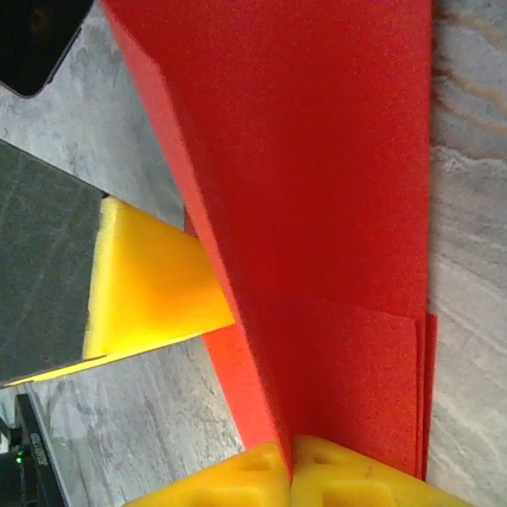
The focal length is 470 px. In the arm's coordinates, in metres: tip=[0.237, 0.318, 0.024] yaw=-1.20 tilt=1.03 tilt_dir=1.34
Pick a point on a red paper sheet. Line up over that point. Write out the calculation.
Red paper sheet: at (289, 107)
Going straight down, the gripper lands at: (327, 452)
Offset right in the image ~ 0.006 m, after correcting for the viewing angle (in raw pixels, the point is left of the landing spot)
Offset up in the image ~ 0.070 m
Image right, in the arm's axes = (cos(yaw), sin(yaw)) = (cos(-1.20), sin(-1.20)) = (0.362, -0.932)
Image up, in the arm's axes = (-sin(yaw), cos(yaw)) = (0.932, 0.362)
Move = offset right * image right + offset up * image up = 0.006 * (0.362, -0.932) + 0.070 * (0.932, 0.362) = (0.067, 0.020) m
Goal = tip + move = (0.237, 0.318) + (0.067, 0.020) = (0.304, 0.338) m
Length of the move = sqrt(0.067**2 + 0.020**2) = 0.070 m
Lined up to begin with (within 0.02 m)? 0.070 >= 0.02, so no
